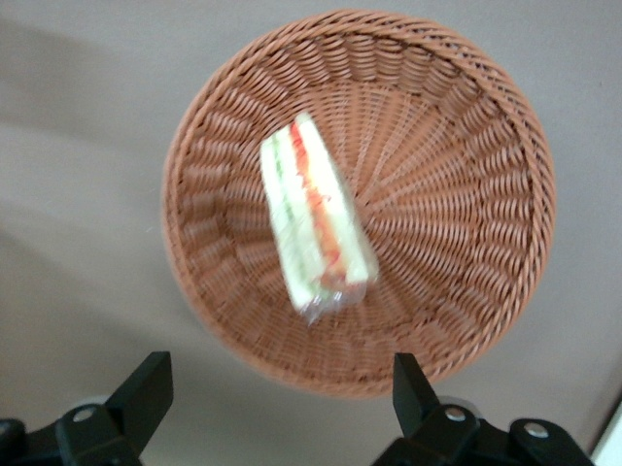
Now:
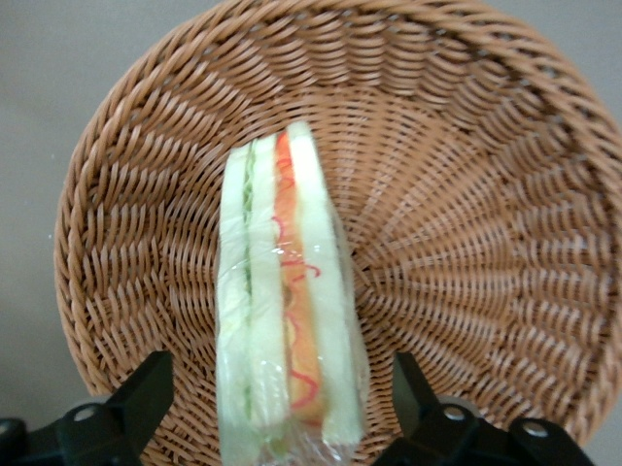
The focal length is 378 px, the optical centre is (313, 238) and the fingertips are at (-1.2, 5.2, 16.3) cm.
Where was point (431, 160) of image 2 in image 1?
[397, 119]
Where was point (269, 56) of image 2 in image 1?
[275, 75]
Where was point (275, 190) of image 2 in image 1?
[295, 158]
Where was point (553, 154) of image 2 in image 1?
[473, 98]
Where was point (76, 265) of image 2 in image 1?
[180, 234]
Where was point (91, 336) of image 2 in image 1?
[196, 281]
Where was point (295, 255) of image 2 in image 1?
[314, 192]
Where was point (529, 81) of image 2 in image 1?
[439, 55]
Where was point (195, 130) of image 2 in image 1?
[235, 134]
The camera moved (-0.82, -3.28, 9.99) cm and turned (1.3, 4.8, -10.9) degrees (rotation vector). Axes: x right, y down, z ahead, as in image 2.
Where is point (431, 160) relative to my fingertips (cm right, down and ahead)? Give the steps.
Match in image 1: (397, 119)
Lens distortion: small
Without the rotation = (397, 119) rotated by (-1.3, -4.8, 10.9) degrees = (384, 145)
Parallax in x = 384 - 431 = -47 px
Pixels from centre = 384 - 313 = 71 px
Depth = (focal length × move right - pixels from centre × move ahead) / parallax = (378 × (-0.82) - 71 × 9.99) / (-47) = (-309.96 - 709.29) / (-47) = -1019.25 / (-47) = 21.7 cm
Right of the camera = (x - centre x) × depth / focal length = (431 - 313) × 21.7 / 378 = 6.8 cm
Down from the camera = (y - centre y) × depth / focal length = (160 - 238) × 21.7 / 378 = -4.5 cm
From the fingertips = (right, down, depth) - fingertips = (6.8, -4.5, 21.7) - (-1.2, 5.2, 16.3) = (8.0, -9.7, 5.4) cm
Would the fingertips close on that exact spot? no
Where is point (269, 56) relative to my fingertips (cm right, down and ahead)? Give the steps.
Match in image 1: (275, 75)
Lens distortion: small
Without the rotation = (275, 75) rotated by (-1.3, -4.8, 10.9) degrees = (274, 76)
Parallax in y = 76 - 56 = 20 px
Pixels from centre = 76 - 238 = -162 px
Depth = (focal length × move down - pixels from centre × move ahead) / parallax = (378 × (-3.28) - (-162) × 9.99) / 20 = (-1239.84 - (-1618.38)) / 20 = 378.54 / 20 = 18.9 cm
Right of the camera = (x - centre x) × depth / focal length = (269 - 313) × 18.9 / 378 = -2.2 cm
Down from the camera = (y - centre y) × depth / focal length = (56 - 238) × 18.9 / 378 = -9.1 cm
From the fingertips = (right, down, depth) - fingertips = (-2.2, -9.1, 18.9) - (-1.2, 5.2, 16.3) = (-1.0, -14.3, 2.6) cm
Would the fingertips close on that exact spot? no
